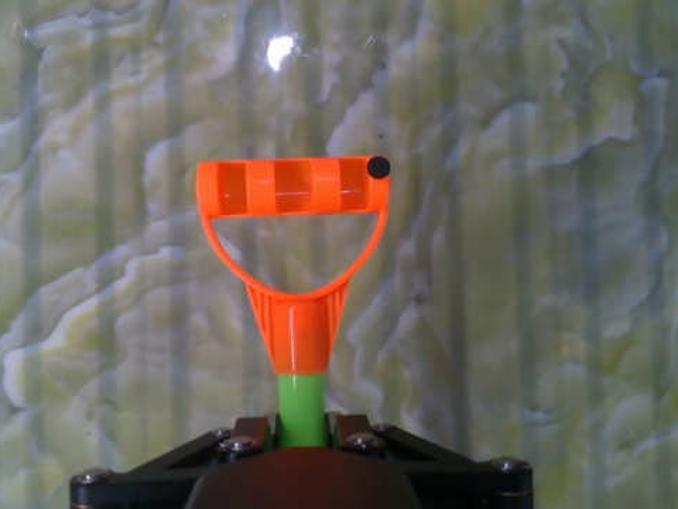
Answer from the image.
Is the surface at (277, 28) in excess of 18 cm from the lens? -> yes
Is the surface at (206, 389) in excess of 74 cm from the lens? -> no
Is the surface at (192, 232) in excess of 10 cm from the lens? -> yes
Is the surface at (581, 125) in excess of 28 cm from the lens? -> yes
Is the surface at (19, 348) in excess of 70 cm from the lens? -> no
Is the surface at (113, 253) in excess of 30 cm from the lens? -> yes
